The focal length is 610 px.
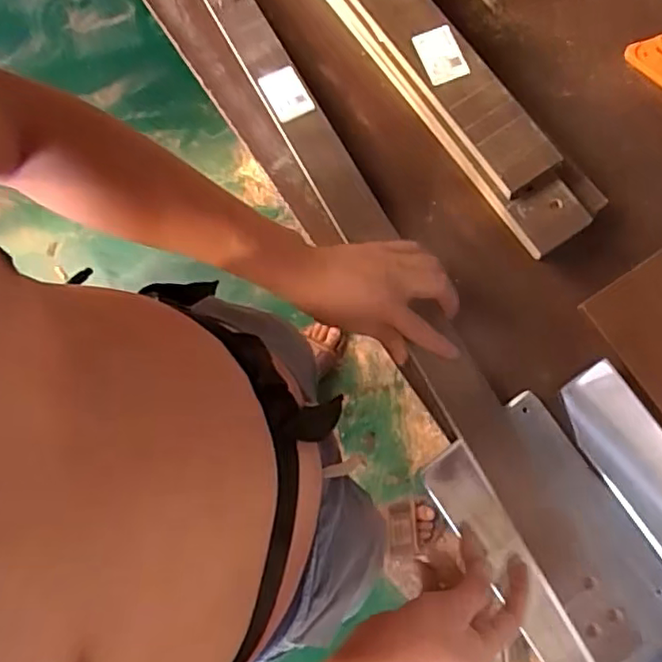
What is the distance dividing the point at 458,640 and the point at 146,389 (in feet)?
0.955

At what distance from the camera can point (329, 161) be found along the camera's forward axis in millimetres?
646

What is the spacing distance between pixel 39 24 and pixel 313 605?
190.2 cm

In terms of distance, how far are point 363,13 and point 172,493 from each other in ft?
1.624

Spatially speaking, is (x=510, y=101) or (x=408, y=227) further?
(x=408, y=227)

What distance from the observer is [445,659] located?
1.500 feet

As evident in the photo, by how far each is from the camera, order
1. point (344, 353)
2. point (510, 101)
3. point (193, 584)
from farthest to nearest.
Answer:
1. point (344, 353)
2. point (510, 101)
3. point (193, 584)

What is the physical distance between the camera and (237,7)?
71.3 cm

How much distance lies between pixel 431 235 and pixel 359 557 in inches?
14.58

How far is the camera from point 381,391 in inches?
58.73

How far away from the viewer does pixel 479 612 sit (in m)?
0.500

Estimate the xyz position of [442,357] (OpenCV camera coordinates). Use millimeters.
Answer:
(108, 25, 579)

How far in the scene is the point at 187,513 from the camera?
384 mm

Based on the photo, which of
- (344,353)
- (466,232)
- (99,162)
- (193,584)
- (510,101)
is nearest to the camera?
(193,584)

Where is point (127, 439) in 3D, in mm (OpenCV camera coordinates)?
(-106, 57, 358)

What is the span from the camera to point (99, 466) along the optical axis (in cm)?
33.3

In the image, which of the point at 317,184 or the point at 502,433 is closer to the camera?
the point at 502,433

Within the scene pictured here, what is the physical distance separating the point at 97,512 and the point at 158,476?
0.167 ft

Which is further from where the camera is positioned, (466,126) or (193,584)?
(466,126)

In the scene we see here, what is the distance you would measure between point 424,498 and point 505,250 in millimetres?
957

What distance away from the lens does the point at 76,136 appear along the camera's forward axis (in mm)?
473

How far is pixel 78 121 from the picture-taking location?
0.470 m

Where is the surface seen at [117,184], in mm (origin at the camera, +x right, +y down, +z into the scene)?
(-162, -115, 502)
